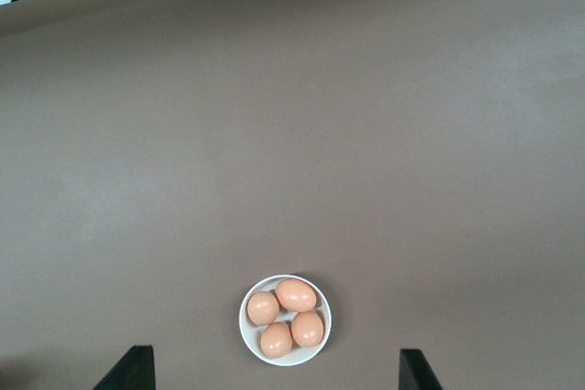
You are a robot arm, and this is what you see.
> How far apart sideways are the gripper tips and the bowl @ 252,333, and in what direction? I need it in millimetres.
left by 60
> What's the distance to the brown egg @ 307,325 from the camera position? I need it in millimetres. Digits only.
540
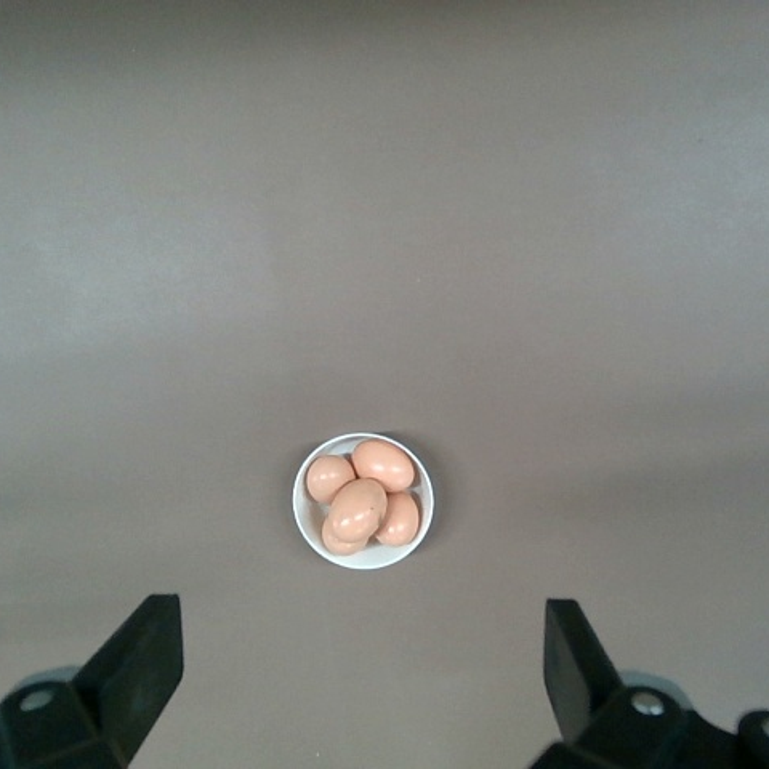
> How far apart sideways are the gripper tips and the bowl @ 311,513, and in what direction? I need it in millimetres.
left by 71
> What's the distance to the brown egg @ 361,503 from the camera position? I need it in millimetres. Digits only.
498
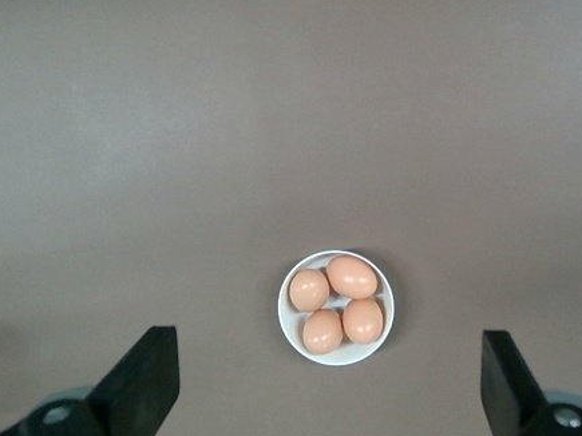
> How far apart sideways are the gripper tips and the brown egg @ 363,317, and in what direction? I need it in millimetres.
right by 9
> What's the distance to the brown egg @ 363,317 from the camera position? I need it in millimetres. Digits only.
530
